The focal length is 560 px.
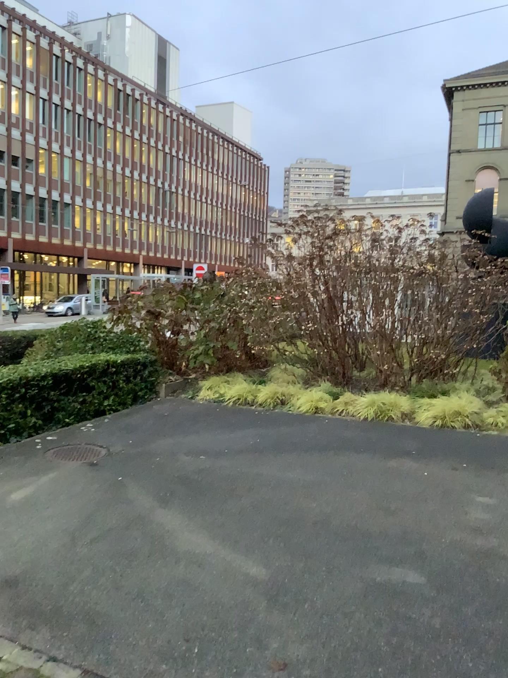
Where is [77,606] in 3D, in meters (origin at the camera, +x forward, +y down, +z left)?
(2.90, 1.42, 0.91)

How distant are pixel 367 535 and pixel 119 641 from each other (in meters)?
1.88

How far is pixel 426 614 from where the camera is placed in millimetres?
2889

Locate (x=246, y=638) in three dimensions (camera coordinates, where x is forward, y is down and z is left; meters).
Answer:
(2.65, 1.44, 0.03)

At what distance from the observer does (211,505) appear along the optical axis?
172 inches

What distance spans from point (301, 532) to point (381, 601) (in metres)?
0.96

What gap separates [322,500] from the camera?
14.8 feet

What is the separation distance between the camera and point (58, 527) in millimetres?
3941

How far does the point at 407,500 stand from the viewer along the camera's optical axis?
4496 mm

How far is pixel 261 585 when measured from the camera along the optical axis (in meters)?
3.16

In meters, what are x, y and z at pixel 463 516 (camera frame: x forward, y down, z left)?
(4.20, 1.38, -1.57)

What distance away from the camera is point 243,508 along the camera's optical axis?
433 centimetres

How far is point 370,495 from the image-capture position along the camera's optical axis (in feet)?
15.1

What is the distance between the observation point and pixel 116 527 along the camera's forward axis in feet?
12.9
